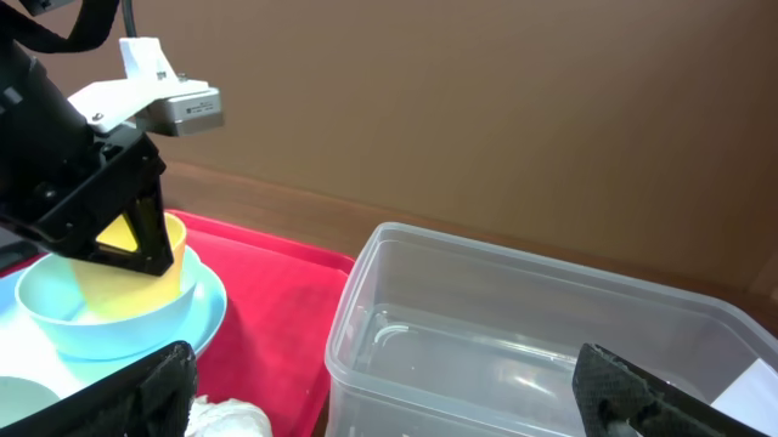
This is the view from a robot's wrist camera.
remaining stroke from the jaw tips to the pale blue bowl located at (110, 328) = 0.13 metres.
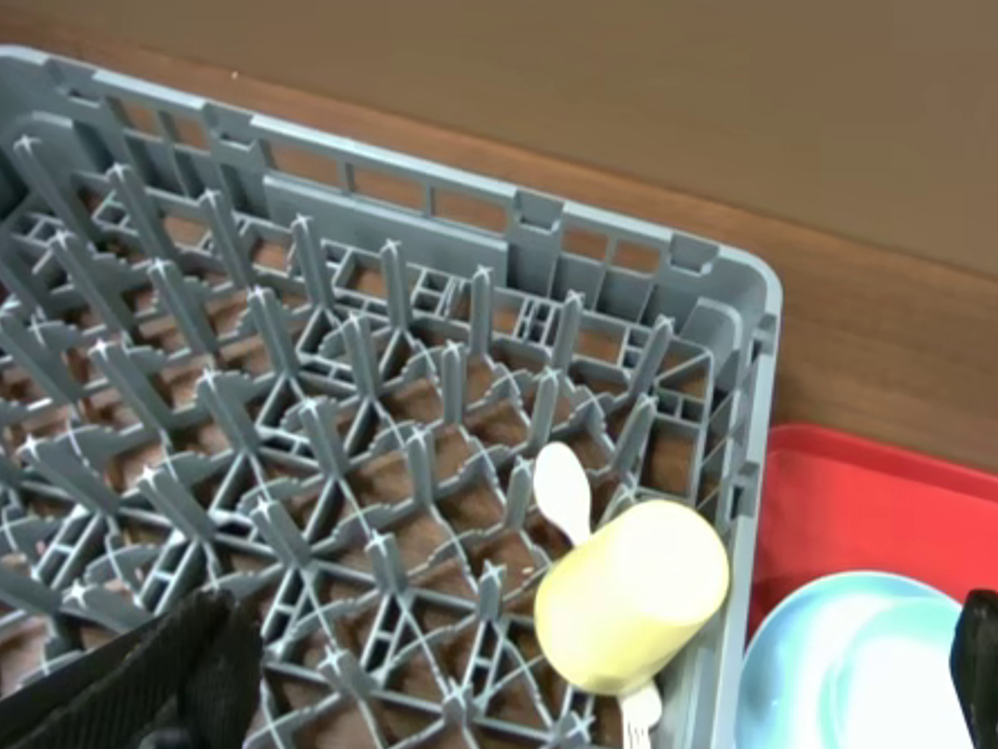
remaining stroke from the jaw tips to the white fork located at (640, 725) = 0.17 metres.
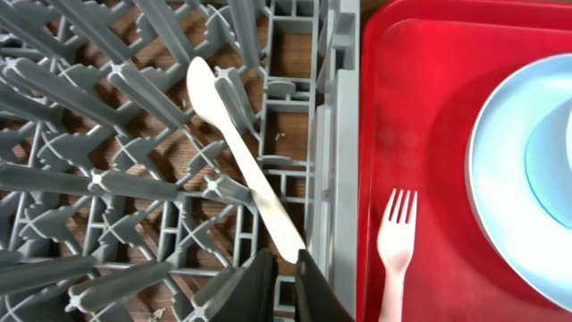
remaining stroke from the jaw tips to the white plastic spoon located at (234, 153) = 0.11 metres.
